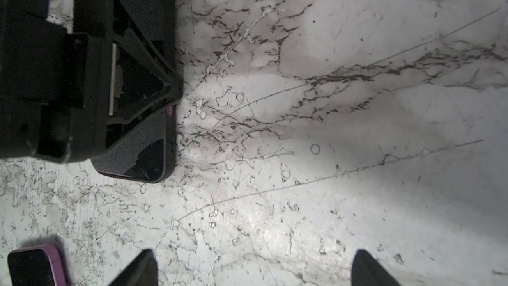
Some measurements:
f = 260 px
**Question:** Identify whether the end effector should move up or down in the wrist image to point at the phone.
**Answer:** down

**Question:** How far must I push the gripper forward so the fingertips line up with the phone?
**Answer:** 9.1 centimetres

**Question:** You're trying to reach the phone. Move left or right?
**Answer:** left

